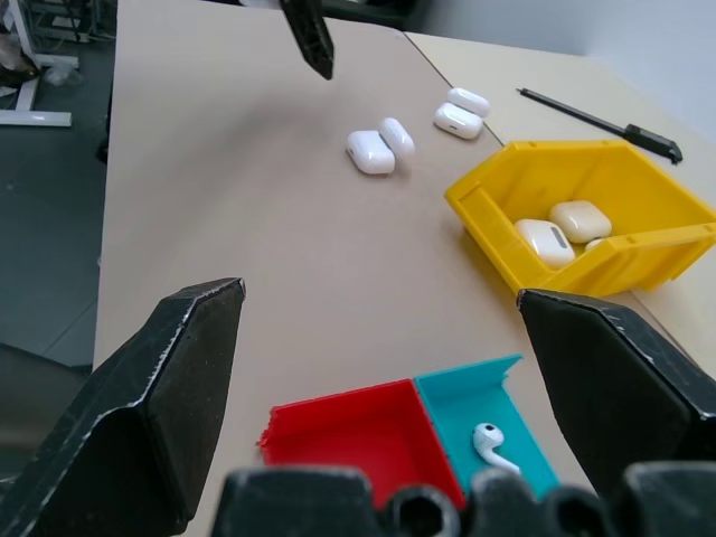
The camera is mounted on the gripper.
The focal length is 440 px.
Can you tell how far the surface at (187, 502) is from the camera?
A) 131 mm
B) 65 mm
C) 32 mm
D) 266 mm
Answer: B
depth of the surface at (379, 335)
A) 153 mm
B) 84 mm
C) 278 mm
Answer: C
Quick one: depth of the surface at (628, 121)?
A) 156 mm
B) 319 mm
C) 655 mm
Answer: C
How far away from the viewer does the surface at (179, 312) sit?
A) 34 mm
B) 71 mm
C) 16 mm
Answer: B
